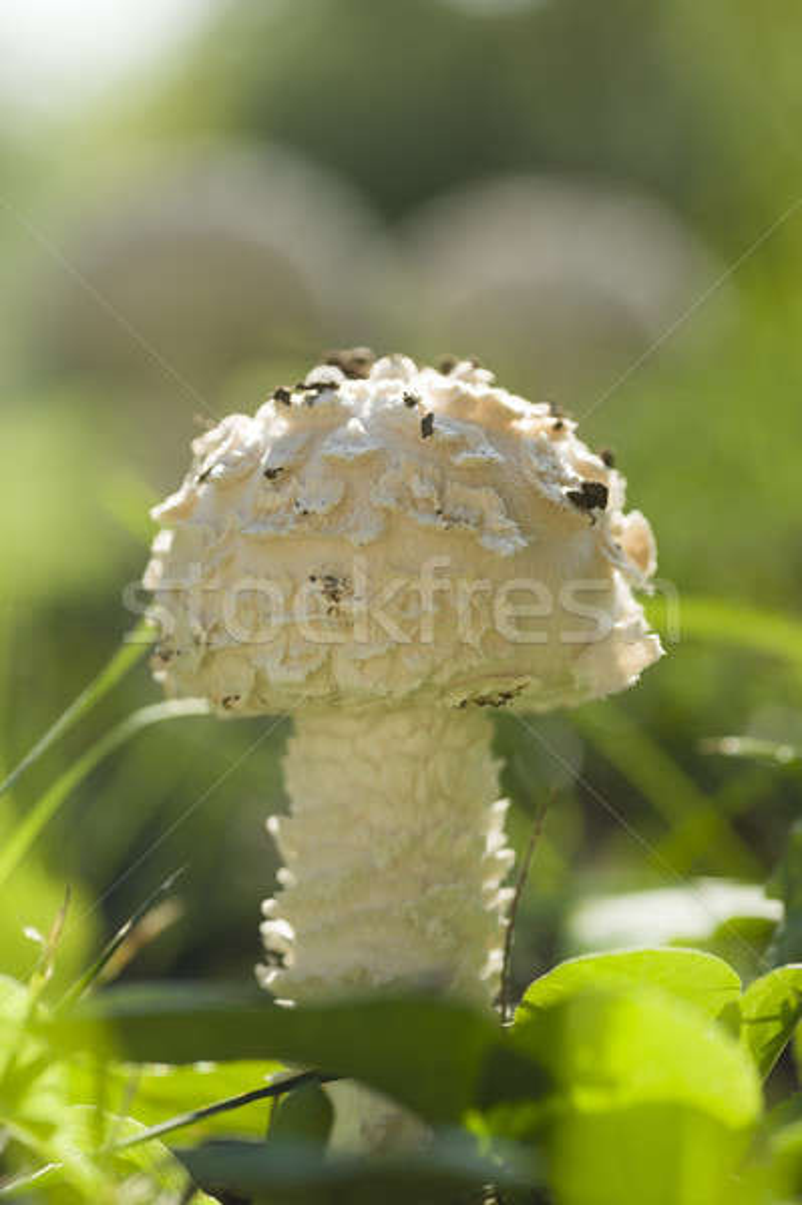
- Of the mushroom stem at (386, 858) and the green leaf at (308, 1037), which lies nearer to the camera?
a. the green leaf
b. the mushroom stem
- a. the green leaf
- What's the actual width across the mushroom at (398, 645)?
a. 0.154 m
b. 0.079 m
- b. 0.079 m
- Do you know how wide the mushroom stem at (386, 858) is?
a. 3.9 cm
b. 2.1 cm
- a. 3.9 cm
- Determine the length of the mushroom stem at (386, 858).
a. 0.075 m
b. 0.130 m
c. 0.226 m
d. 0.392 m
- a. 0.075 m
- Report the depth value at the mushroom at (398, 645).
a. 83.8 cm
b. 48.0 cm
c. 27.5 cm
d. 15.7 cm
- c. 27.5 cm
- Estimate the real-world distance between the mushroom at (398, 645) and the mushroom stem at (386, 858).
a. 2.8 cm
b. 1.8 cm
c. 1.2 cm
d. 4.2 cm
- d. 4.2 cm
